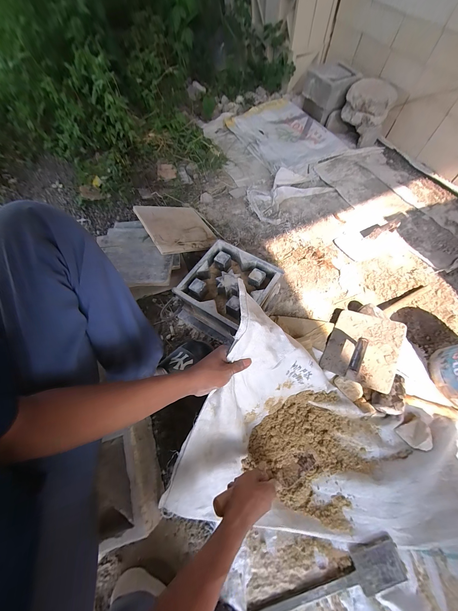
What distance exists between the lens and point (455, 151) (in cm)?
96.0

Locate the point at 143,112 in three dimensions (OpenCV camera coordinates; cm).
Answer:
(-43.3, -97.5, 111.4)

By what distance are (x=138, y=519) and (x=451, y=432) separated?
0.731m

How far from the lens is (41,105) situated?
0.923 meters

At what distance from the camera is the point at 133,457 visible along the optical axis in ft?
1.488

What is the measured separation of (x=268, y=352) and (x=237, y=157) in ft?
3.645

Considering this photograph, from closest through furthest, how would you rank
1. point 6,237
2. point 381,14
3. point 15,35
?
point 6,237, point 15,35, point 381,14

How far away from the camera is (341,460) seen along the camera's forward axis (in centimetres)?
54.2

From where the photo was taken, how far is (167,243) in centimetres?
72.1

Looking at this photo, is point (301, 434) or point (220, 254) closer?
point (301, 434)

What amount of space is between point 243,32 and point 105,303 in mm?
2060

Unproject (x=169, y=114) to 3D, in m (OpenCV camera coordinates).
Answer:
(-0.293, -0.935, 1.079)

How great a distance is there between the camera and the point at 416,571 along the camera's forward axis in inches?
17.68

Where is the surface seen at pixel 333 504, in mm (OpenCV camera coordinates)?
(239, 455, 503)

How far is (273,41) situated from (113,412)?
205.7cm

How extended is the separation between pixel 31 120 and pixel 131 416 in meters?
1.283

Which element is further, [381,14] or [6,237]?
[381,14]

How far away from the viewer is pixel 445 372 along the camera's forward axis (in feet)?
1.863

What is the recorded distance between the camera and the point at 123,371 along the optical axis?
0.478m

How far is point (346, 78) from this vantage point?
1100 mm

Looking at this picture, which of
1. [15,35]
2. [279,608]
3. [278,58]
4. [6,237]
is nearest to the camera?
[6,237]

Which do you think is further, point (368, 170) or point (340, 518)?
point (368, 170)

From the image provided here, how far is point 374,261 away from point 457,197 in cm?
59.2
